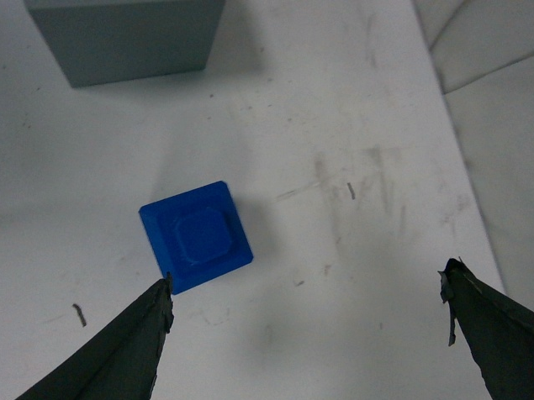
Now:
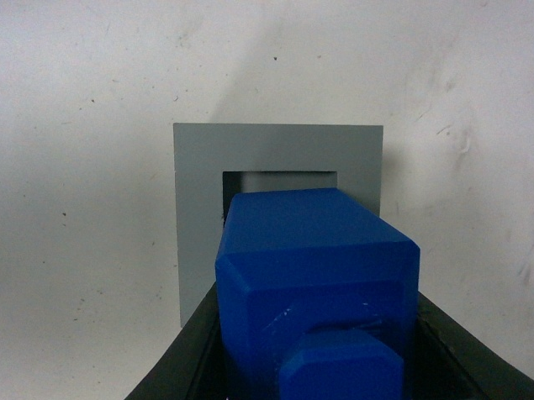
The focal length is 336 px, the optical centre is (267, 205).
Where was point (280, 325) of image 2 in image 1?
moved
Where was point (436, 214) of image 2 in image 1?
[282, 15]
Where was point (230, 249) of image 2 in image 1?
on the gripper
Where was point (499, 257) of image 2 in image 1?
[346, 47]
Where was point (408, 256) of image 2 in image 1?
on the gripper
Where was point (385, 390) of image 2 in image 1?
on the gripper
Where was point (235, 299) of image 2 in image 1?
on the gripper
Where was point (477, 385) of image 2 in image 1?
on the gripper
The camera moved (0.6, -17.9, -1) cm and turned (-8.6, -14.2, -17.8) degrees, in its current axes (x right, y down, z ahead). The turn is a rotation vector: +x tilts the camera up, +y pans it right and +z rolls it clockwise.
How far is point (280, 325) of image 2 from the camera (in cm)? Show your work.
In image 1: it moved, so can't triangulate
Depth ≈ 6.8 cm
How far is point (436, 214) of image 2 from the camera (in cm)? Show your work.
In image 1: (282, 15)
Lens distortion: small
Corrected for the turn = (282, 15) rotated by (8.6, 14.2, 17.8) degrees = (452, -44)
Parallax in y = -44 − 214 = -258 px
Pixels from centre = -44 − 205 = -249 px
Depth = (focal length × move down − pixels from centre × move ahead) / parallax = (336 × (-17.9) − (-249) × (-1)) / (-258) = (-6014.4 − 249) / (-258) = -6263.4 / (-258) = 24.3 cm
